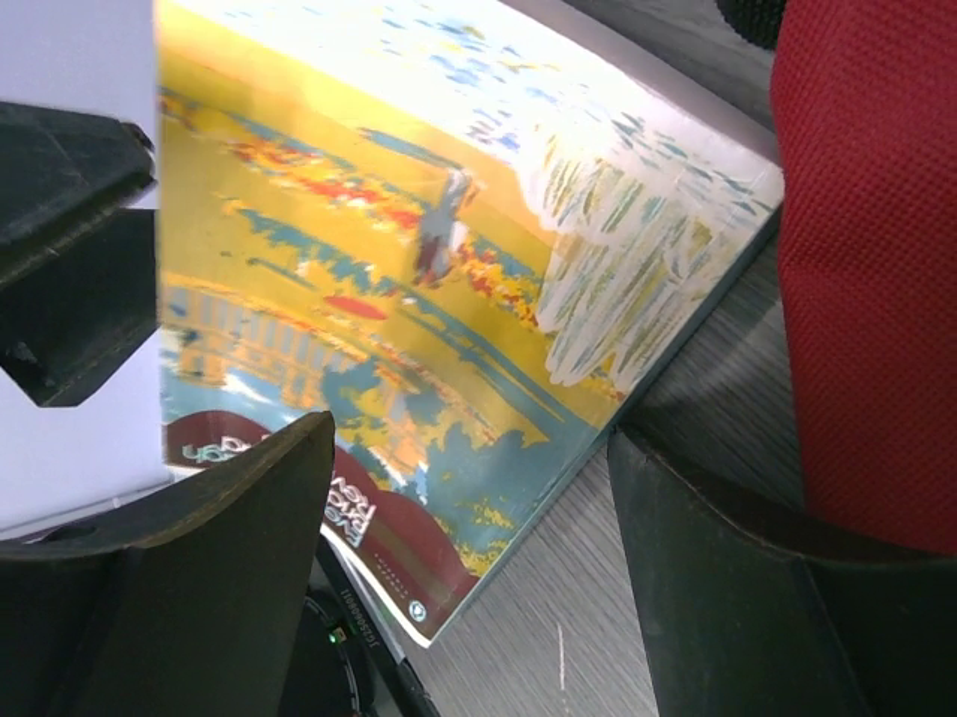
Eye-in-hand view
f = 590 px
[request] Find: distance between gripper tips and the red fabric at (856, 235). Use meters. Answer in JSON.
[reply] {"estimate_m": 0.093}
